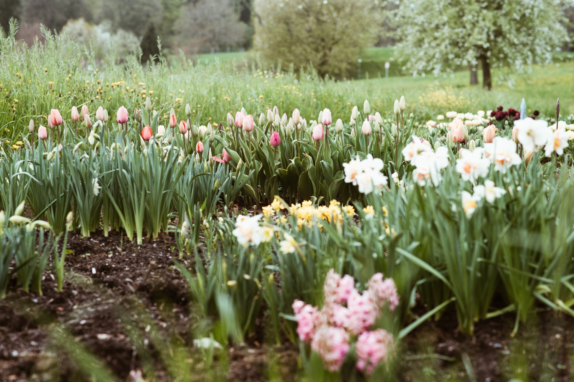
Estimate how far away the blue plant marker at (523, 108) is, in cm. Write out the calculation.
Edge pixels: (523, 97), (523, 119)
Real size across the line of sight ≈ 17.0 cm
Size in pixels = 119 − 97 = 22 px
Focal length ≈ 470 px
Distance = focal length × real size ÷ size in pixels = 470 × 17.0 ÷ 22 = 363.2 cm
